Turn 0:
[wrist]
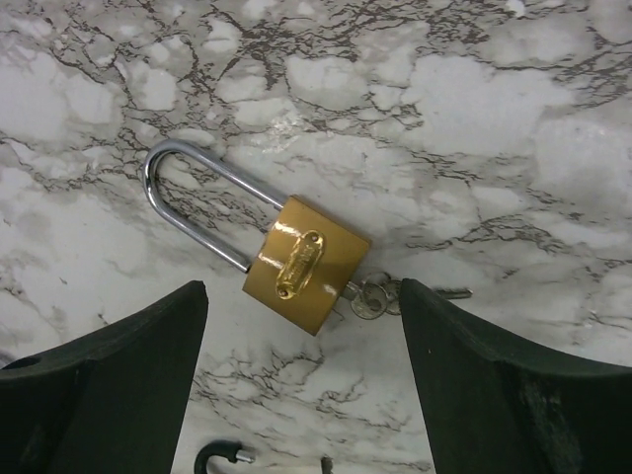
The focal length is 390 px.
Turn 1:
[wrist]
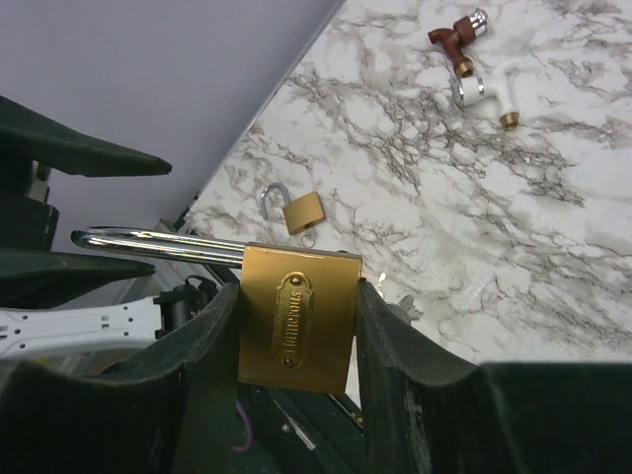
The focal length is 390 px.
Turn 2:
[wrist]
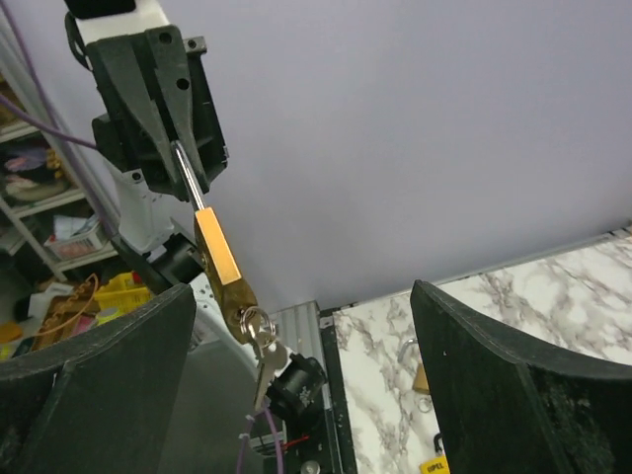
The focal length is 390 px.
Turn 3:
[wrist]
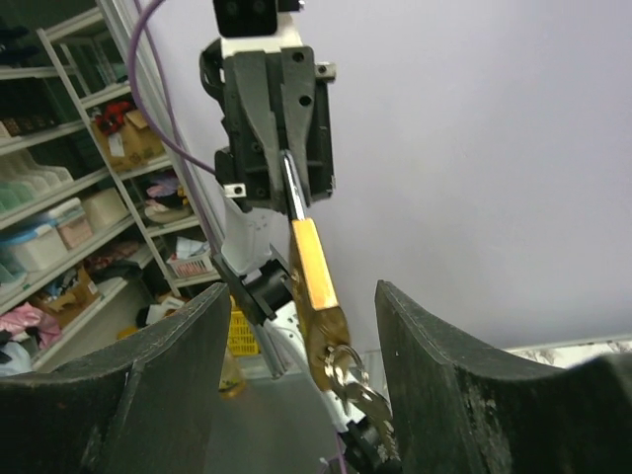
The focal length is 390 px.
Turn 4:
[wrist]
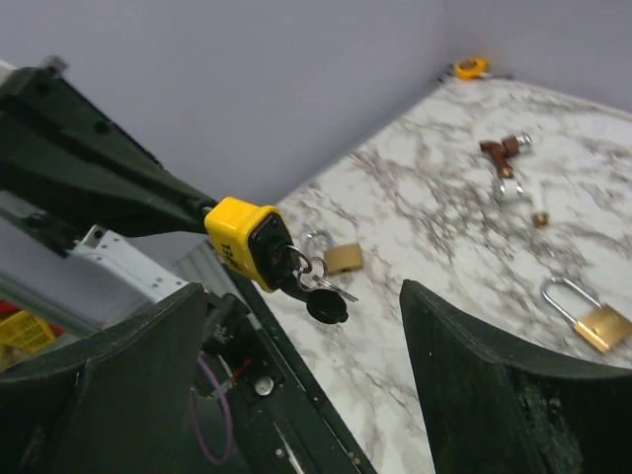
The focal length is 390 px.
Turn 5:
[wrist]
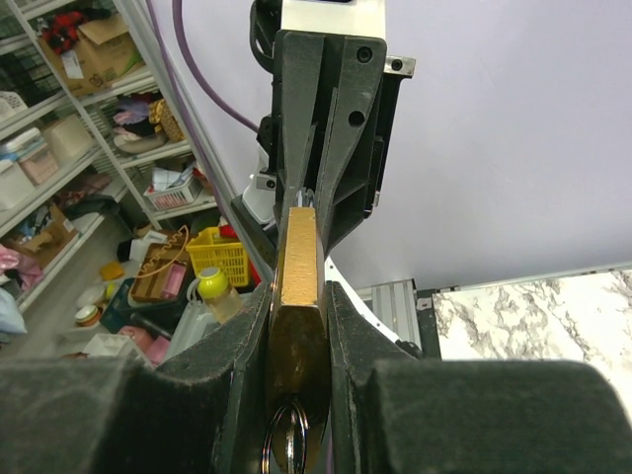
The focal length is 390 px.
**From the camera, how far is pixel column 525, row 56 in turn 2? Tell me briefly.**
Roughly 662 millimetres.

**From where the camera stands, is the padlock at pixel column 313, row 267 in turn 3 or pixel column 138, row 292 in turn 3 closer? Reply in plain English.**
The padlock at pixel column 313, row 267 in turn 3, by the look of it.

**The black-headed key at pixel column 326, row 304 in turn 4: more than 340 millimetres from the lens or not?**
no

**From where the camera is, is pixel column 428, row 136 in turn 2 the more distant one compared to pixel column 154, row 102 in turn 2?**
yes

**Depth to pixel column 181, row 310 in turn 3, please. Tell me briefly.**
About 113 millimetres.

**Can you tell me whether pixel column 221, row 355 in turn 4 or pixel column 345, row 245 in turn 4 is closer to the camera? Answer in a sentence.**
That would be pixel column 221, row 355 in turn 4.

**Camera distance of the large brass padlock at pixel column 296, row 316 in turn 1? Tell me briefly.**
Maybe 146 millimetres.

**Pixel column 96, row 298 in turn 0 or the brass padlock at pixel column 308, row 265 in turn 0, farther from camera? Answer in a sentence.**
I'd go with pixel column 96, row 298 in turn 0.

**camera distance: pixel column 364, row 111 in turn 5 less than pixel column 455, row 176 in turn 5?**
yes

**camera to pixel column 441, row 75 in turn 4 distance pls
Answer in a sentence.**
The camera is 969 millimetres from pixel column 441, row 75 in turn 4.

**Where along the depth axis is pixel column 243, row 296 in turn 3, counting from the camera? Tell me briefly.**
Looks like 579 millimetres.

